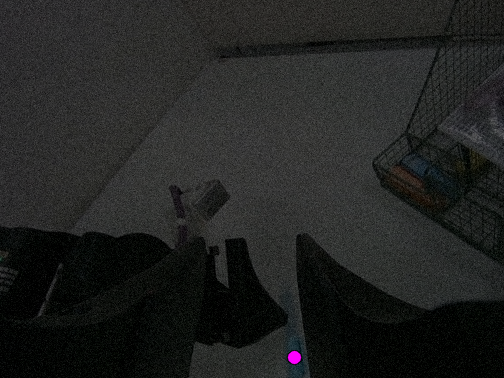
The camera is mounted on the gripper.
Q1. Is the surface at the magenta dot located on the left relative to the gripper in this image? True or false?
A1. false

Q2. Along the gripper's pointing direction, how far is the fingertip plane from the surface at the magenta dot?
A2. around 0.03 m

